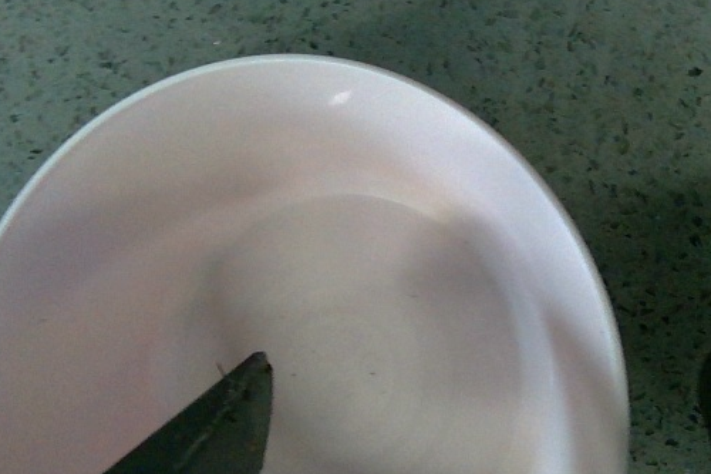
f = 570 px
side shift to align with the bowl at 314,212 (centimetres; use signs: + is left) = +3.9
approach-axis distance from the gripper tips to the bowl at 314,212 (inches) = 1.9
